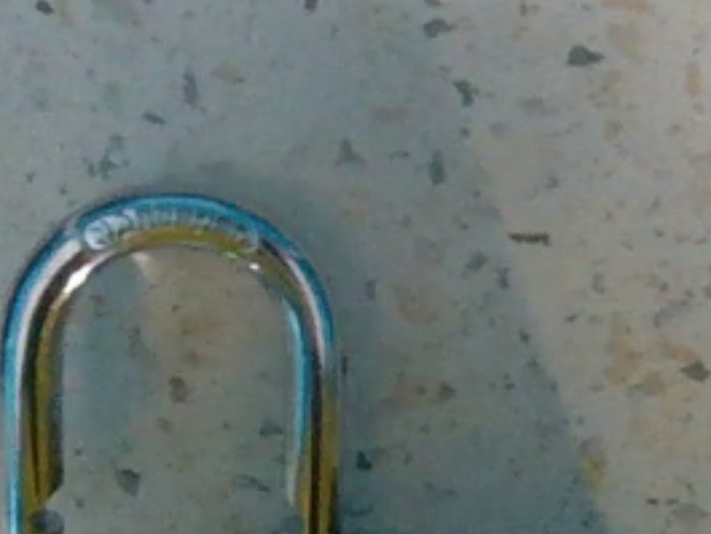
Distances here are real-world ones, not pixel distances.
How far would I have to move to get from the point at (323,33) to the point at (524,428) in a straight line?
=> 3.7 centimeters
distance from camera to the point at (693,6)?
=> 8.1 centimeters
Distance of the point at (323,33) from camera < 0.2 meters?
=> Yes
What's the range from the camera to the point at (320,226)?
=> 8.7 centimeters
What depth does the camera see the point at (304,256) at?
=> 8.7 centimeters
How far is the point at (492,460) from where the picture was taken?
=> 8.9 centimeters
